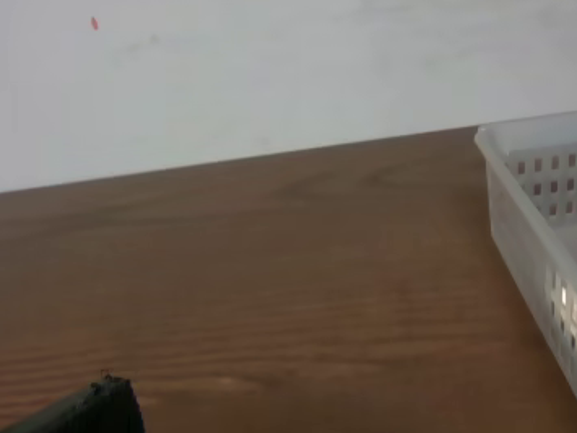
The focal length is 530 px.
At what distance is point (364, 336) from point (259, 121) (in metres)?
0.337

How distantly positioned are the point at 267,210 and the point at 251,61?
17.3cm

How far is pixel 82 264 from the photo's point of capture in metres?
0.491

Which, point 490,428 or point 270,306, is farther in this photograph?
point 270,306

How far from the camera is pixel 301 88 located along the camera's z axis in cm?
58.7

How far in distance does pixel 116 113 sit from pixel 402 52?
1.048 feet

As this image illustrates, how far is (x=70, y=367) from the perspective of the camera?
37.6cm

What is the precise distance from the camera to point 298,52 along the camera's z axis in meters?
0.567

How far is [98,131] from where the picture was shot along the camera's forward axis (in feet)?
2.065

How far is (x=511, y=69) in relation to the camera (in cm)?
55.9

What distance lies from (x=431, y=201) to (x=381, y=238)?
73 mm

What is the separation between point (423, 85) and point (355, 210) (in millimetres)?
191

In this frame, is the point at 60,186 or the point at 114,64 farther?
the point at 60,186

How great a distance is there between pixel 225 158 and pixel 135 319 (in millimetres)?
273

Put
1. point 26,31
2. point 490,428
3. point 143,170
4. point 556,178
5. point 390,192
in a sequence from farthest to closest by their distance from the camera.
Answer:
point 143,170
point 26,31
point 390,192
point 556,178
point 490,428

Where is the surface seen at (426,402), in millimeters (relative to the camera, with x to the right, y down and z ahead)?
(77, 104, 285)

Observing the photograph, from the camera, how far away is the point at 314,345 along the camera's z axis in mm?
343

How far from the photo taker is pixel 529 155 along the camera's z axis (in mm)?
372

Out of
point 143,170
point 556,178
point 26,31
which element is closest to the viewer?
point 556,178

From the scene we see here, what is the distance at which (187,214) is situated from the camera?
537mm

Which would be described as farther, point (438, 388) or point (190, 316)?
point (190, 316)

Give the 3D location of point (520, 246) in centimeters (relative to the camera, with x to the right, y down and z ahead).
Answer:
(14.8, 1.9, 31.7)

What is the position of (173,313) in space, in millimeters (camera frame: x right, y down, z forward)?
(-82, 71, 404)
